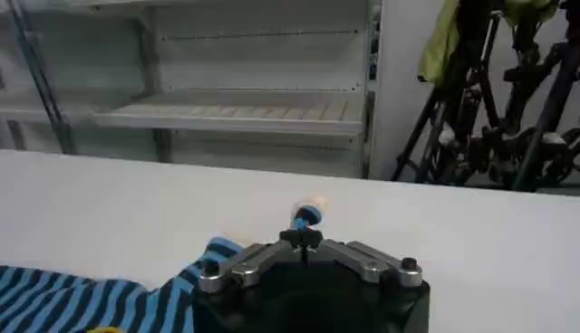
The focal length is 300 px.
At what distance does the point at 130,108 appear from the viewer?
1.110 m

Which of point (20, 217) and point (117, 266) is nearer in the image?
point (117, 266)

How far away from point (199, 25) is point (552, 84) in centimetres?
117.9

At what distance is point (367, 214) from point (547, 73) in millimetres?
773

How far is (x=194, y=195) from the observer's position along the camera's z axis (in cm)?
37.2

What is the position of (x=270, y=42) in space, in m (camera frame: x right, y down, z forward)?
(-0.086, -0.484, 1.122)

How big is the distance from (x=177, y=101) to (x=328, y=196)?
0.948 m

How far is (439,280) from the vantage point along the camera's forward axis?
23.7 cm

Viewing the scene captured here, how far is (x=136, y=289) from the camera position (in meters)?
0.240

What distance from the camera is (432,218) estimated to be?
1.015 ft

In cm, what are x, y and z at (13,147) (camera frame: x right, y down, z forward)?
(-159.3, -14.3, 168.9)

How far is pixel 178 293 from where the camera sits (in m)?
0.227

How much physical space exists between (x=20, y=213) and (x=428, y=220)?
46.7cm

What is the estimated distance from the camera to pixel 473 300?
0.218 m

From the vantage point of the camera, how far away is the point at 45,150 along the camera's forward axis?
1.679 m

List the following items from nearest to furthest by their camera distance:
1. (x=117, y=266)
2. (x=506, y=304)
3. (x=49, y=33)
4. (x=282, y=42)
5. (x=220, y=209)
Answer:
1. (x=506, y=304)
2. (x=117, y=266)
3. (x=220, y=209)
4. (x=49, y=33)
5. (x=282, y=42)

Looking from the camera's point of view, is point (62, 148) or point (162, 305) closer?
point (162, 305)
